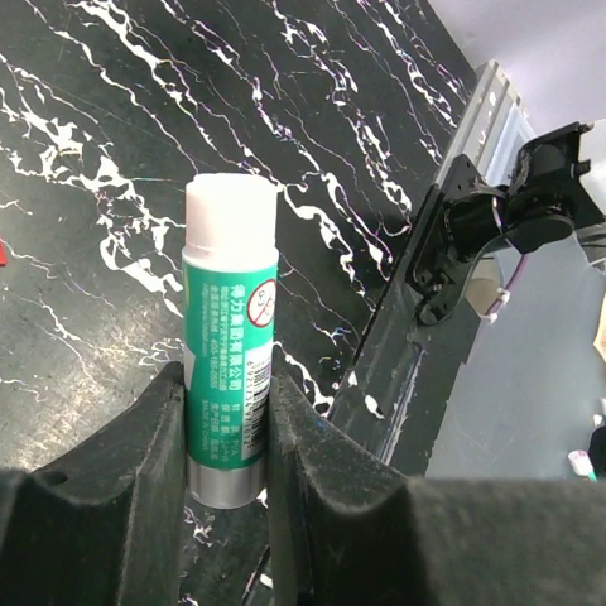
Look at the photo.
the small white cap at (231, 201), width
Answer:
17mm
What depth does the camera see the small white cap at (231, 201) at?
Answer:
99mm
